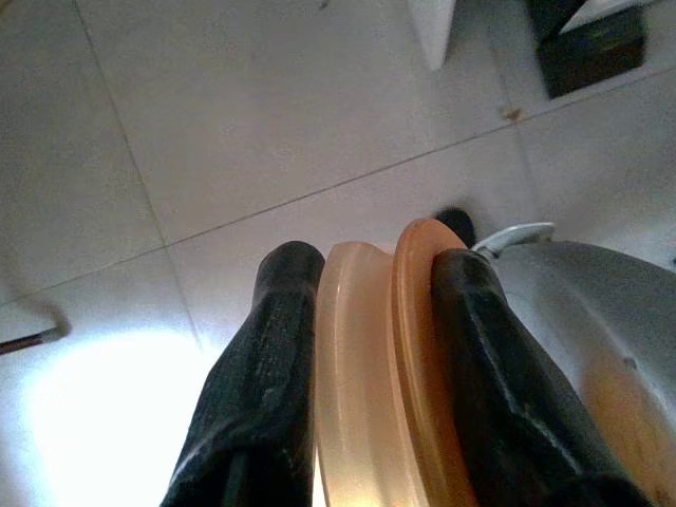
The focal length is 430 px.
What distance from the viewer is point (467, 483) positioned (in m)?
0.066

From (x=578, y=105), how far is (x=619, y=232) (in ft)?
0.576

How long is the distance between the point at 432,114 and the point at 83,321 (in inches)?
25.10

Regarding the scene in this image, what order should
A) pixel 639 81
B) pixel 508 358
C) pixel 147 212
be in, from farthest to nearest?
1. pixel 147 212
2. pixel 639 81
3. pixel 508 358

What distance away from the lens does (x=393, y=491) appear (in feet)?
0.238

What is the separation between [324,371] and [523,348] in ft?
0.114

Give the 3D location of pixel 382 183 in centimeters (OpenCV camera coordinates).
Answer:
(5.5, -9.2, 57.5)

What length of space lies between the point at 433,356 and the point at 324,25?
59.0 cm

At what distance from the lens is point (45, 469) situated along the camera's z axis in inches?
30.35

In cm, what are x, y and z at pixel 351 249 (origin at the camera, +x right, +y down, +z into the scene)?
(0.2, 0.0, 10.2)

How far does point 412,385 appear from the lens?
73mm

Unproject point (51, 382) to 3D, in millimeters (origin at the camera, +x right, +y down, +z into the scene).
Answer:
(-505, 228, 737)

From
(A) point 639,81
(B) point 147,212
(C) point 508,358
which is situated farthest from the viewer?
(B) point 147,212

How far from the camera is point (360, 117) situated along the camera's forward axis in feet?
1.886

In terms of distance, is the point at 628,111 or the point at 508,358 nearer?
the point at 508,358

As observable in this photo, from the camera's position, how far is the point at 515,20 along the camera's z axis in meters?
0.530

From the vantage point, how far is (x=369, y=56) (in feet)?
1.849

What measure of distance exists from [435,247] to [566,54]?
1.852 ft

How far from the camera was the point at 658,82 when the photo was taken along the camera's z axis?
0.520 meters

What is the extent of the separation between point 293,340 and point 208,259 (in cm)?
60.6

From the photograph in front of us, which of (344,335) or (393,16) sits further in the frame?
(393,16)

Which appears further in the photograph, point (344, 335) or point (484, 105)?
point (484, 105)

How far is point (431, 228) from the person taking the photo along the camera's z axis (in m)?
0.106
